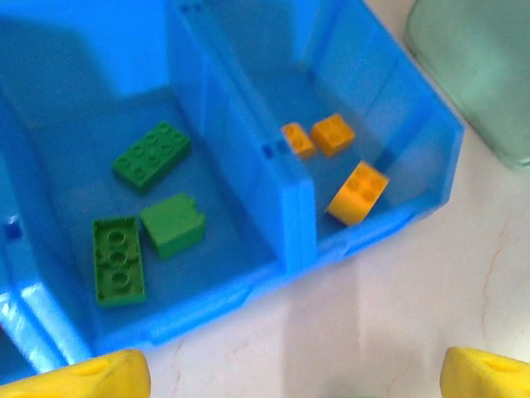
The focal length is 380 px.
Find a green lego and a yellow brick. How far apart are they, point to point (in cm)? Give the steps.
Green lego: at (174, 224), depth ≈ 28.2 cm
Yellow brick: at (355, 200), depth ≈ 32.0 cm
Gap in the image plane ≈ 14.4 cm
Depth gap = 32.0 − 28.2 = 3.8 cm
Total distance = √(gap in the image plane² + depth gap²) = √(14.4² + 3.8²) = 14.9 cm
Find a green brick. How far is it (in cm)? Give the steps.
Pixel: (117, 250)
Edge pixels: (112, 218), (121, 305)
Size in the image = √((121 − 112)² + (305 − 218)²) = 87 px
True size ≈ 6.5 cm
Distance from the camera = focal length × true size / size in the image = 380 × 6.5 / 87 = 28.4 cm
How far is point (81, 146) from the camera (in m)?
0.323
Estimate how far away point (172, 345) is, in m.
0.278
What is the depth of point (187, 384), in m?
0.269
